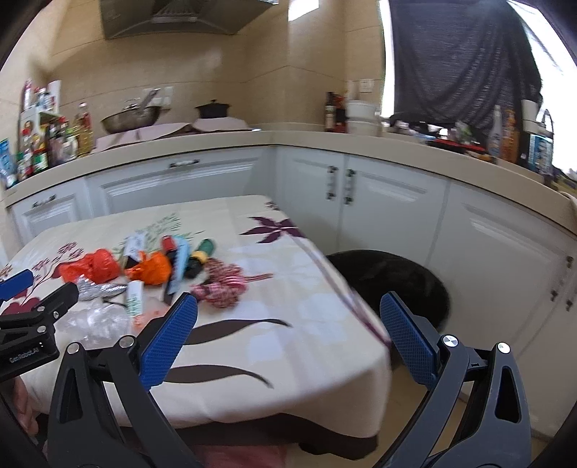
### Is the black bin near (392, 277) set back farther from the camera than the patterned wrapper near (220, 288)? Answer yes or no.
yes

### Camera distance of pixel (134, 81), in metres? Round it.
0.81 m

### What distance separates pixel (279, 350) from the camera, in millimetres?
178 mm

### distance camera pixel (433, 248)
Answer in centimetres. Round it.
51 cm

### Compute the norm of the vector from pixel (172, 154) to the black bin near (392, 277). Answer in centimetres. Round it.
80 cm

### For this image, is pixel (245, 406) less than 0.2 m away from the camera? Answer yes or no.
yes

